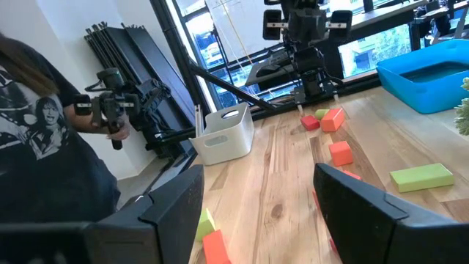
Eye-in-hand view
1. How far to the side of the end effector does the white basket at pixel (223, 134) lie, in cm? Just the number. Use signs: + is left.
4.7
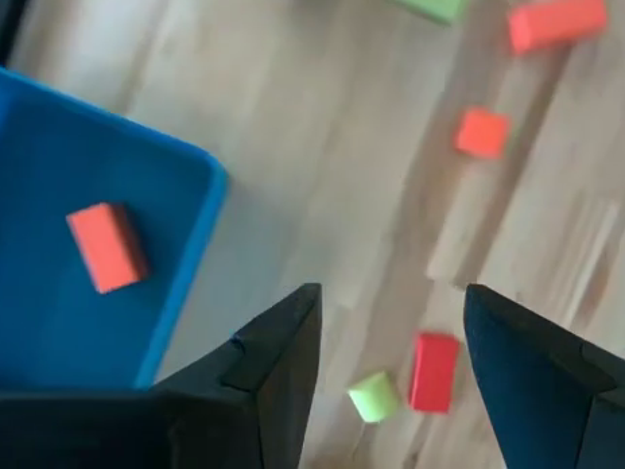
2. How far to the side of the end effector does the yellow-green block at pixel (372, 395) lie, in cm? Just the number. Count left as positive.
0.2
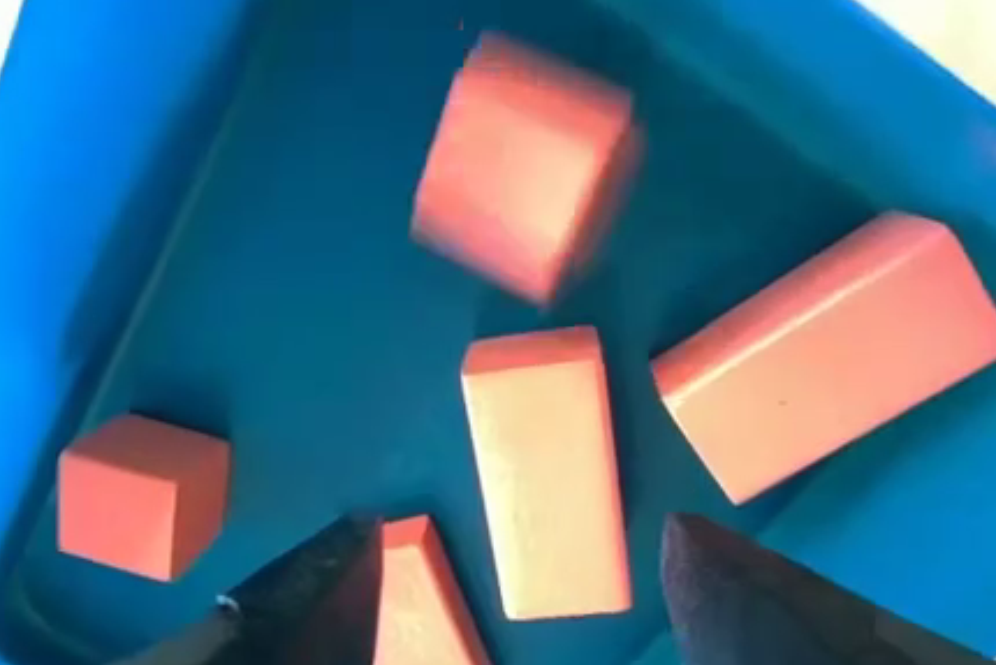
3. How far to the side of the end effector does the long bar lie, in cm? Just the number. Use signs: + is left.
-6.1
